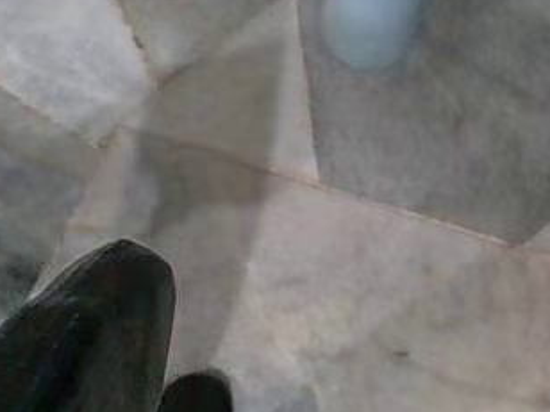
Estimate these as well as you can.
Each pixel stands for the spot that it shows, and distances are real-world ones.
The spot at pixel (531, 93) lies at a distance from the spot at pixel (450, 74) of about 7.7 cm.
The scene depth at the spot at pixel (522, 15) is 65.4 cm.
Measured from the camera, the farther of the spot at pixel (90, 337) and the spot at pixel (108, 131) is the spot at pixel (108, 131).
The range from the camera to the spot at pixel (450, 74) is 64.9 cm.
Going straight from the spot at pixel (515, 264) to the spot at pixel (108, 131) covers 37.9 cm.
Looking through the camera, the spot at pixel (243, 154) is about 64.3 cm away.
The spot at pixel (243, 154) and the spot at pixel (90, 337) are 57.2 cm apart.
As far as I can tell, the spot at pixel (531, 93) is 64.8 cm from the camera.
